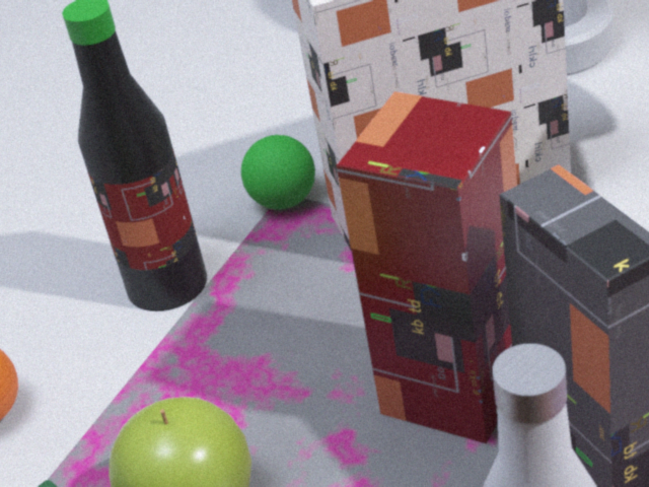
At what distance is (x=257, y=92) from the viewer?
3.904 ft

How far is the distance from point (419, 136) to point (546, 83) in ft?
0.722

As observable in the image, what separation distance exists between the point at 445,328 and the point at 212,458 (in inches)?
6.01

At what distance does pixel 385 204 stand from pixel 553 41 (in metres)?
0.243

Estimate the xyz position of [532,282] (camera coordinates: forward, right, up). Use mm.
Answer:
(733, 111, -21)

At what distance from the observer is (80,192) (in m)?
1.116

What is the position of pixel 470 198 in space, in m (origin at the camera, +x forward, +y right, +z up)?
(0.738, 0.078, 0.024)

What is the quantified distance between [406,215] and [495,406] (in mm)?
161

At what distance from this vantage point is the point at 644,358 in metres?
0.708

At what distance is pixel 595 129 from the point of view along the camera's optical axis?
1078 millimetres

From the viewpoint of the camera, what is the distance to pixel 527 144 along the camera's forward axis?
0.976 m

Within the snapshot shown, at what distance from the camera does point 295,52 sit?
1231mm

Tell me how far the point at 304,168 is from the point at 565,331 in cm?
35.1

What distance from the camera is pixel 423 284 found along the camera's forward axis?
781 millimetres

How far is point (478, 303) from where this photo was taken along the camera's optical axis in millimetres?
782

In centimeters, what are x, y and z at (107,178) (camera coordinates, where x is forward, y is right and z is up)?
(91.4, -14.3, 4.3)

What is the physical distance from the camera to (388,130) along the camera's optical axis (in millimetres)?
769

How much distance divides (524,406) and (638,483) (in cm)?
23.3
